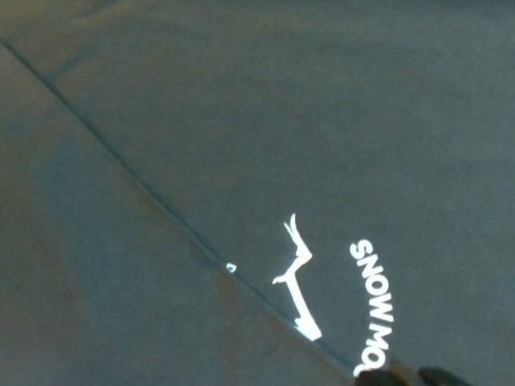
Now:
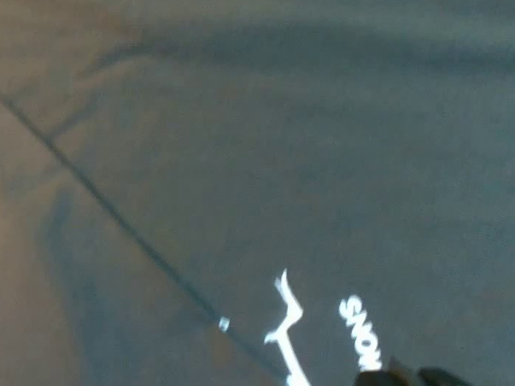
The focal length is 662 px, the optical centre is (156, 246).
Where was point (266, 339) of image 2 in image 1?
[274, 282]
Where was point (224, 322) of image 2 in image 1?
[231, 265]
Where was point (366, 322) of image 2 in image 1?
[377, 264]
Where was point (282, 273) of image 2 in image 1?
[291, 216]
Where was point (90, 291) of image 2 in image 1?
[93, 235]
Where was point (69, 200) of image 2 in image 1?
[71, 142]
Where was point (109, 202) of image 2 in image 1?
[112, 144]
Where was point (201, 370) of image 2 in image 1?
[207, 314]
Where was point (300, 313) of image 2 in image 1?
[309, 255]
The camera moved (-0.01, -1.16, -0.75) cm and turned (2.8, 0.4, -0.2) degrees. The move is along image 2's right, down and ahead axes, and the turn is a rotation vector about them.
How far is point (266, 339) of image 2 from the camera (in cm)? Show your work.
In image 1: (274, 282)
Lens distortion: small
Without the rotation = (274, 282) rotated by (-2.8, -0.4, 0.2) degrees = (270, 315)
Parallax in y = 315 - 339 = -24 px
Pixels from centre = 315 - 246 = 69 px
Depth = (focal length * move down - pixels from centre * move ahead) / parallax = (662 * (-1.16) - 69 * (-0.75)) / (-24) = (-767.92 - (-51.75)) / (-24) = -716.17 / (-24) = 29.8 cm
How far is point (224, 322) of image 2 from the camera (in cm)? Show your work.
In image 1: (231, 265)
Lens distortion: small
Without the rotation = (231, 265) rotated by (-2.8, -0.4, 0.2) degrees = (226, 298)
Parallax in y = 298 - 322 = -24 px
Pixels from centre = 298 - 246 = 52 px
Depth = (focal length * move down - pixels from centre * move ahead) / parallax = (662 * (-1.16) - 52 * (-0.75)) / (-24) = (-767.92 - (-39)) / (-24) = -728.92 / (-24) = 30.4 cm
